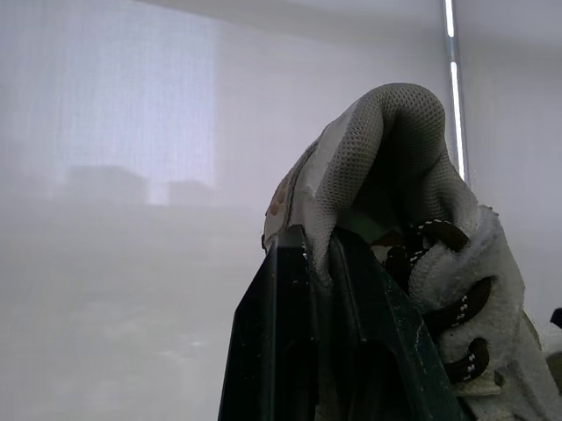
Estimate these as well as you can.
Pixel (321, 188) — depth? (Unit: centimeters) Digits only. 8.4
What's the camera depth reading for pixel (284, 238)? (Unit: centimeters) Digits only. 8.3
How far does the camera sit from pixel (455, 249)? (Unit: centimeters) Digits only. 8.0
How far into the scene is pixel (435, 218), counting from the camera? (Unit: centimeters) Digits only. 8.9
